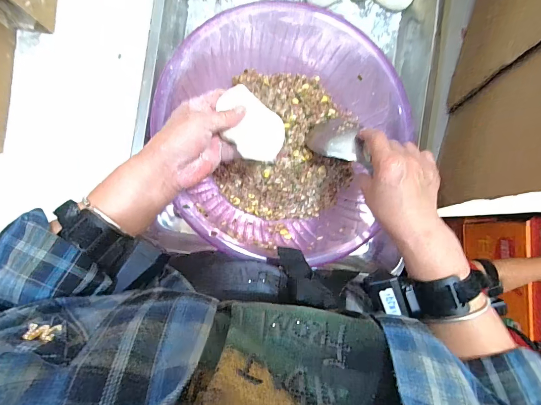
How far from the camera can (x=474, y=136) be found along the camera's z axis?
422 millimetres

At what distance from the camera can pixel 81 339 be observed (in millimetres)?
142

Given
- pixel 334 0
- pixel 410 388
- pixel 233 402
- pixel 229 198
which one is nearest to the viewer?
pixel 233 402

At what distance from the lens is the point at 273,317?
18.1 centimetres

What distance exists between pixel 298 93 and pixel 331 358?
37.1cm

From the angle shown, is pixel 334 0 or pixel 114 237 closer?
pixel 114 237

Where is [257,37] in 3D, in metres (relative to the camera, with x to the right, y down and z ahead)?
(-0.022, -0.270, 0.516)

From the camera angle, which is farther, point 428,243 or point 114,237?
point 428,243

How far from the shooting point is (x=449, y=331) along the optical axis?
28.8 centimetres

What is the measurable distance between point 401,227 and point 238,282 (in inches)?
6.84

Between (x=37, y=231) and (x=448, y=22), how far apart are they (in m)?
0.687

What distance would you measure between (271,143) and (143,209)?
151 mm

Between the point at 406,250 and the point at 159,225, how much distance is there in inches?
12.31

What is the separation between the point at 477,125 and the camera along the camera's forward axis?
0.418 metres

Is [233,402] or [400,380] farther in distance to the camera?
[400,380]

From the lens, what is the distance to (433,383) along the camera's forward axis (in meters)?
0.151

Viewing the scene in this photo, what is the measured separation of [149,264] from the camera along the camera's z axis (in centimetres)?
26.8

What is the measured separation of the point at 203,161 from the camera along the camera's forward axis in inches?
12.70

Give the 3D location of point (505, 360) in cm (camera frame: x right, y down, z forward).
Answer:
(20.4, 13.8, 26.4)

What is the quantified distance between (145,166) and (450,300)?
0.316m

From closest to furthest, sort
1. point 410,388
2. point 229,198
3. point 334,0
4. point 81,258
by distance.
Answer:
1. point 410,388
2. point 81,258
3. point 229,198
4. point 334,0

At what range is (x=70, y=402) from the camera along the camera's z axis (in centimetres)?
11.6

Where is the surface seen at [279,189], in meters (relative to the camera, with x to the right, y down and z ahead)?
(0.011, -0.019, 0.439)
